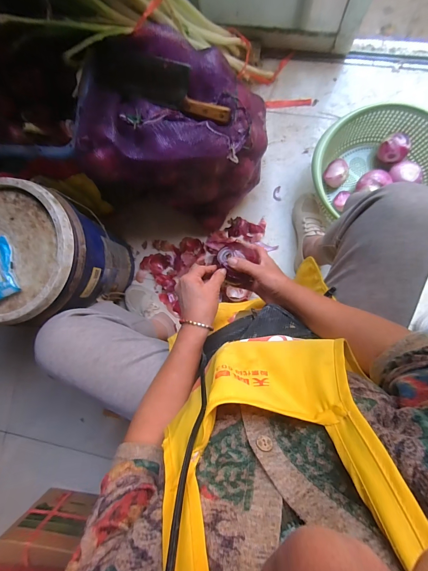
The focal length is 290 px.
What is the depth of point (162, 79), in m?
0.633
